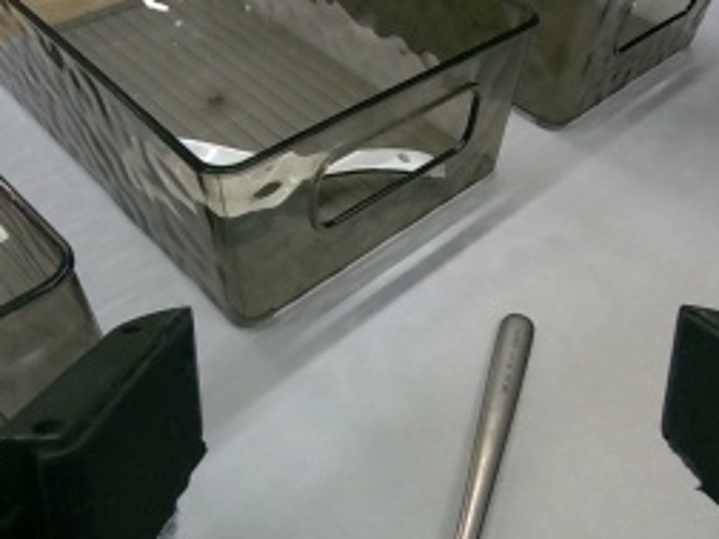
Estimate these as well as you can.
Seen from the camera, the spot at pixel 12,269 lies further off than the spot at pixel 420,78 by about 1.3 inches.
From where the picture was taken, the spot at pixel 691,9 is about 13.7 inches away.
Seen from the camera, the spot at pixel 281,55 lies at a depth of 14.0 inches.
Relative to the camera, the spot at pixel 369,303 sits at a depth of 9.6 inches.
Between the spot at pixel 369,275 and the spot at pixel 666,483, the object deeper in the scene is the spot at pixel 369,275.
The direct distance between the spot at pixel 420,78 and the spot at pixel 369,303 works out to 3.4 inches.
